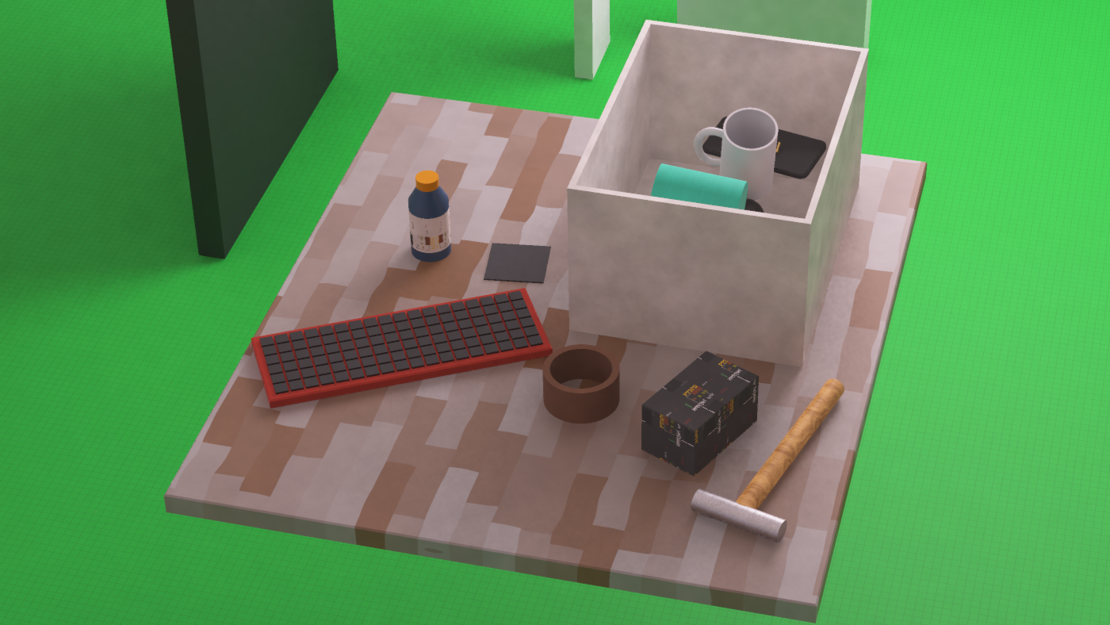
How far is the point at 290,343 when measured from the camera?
3.13 meters

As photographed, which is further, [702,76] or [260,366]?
[702,76]

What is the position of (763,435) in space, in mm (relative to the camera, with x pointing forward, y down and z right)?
(3003, 147, 250)

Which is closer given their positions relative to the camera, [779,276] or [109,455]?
[779,276]

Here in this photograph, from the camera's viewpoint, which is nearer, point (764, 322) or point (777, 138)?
point (764, 322)

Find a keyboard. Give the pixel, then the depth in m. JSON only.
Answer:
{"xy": [399, 347], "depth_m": 3.118}

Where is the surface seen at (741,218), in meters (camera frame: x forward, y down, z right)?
(2.989, -0.112, 0.223)

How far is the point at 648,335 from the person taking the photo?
3139mm

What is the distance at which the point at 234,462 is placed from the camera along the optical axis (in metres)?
2.98

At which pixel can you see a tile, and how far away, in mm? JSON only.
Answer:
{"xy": [517, 262], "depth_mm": 3277}

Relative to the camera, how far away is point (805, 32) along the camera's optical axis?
4.81 m

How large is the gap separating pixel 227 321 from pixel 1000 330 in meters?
1.30

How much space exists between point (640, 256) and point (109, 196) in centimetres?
173.4

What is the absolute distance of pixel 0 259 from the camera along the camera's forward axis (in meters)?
4.39

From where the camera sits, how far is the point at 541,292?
10.598 feet

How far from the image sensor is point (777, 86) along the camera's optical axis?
131.17 inches

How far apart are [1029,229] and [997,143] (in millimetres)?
268

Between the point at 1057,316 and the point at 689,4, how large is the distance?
1.04 m

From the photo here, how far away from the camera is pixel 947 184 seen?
14.831 feet
